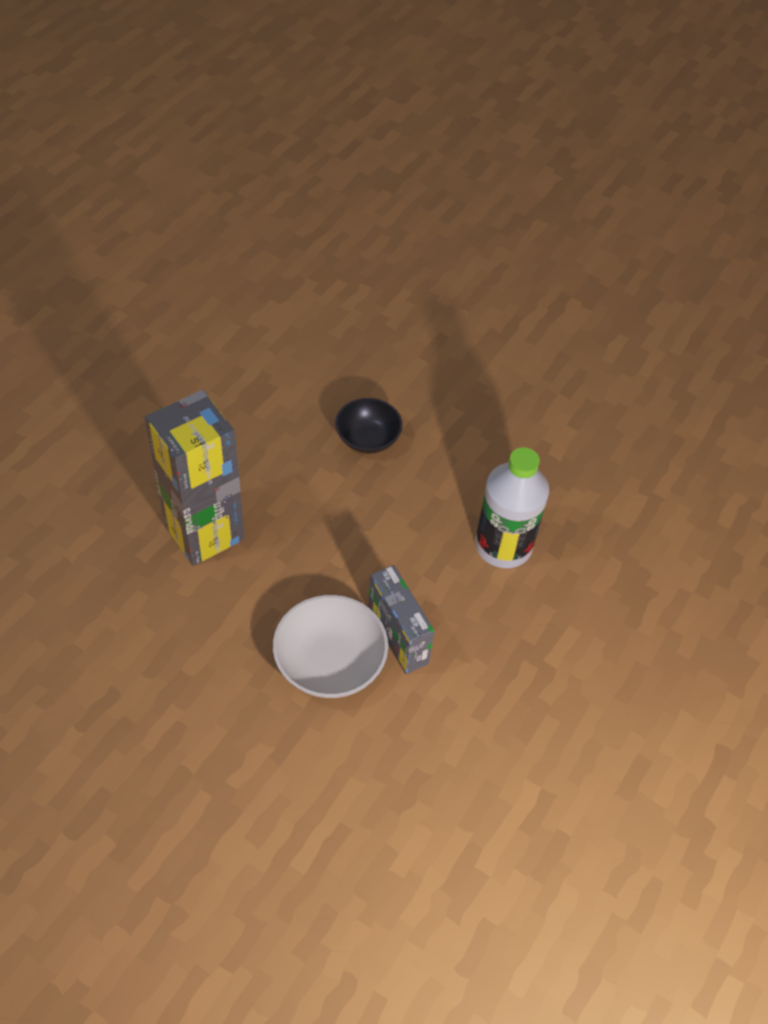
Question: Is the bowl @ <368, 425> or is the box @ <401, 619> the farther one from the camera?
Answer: bowl

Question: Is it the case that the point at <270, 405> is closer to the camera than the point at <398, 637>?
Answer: no

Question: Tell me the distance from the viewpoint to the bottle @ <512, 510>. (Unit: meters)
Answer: 1.18

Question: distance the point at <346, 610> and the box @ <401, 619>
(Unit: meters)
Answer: 0.09

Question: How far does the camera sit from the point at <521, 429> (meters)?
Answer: 1.39

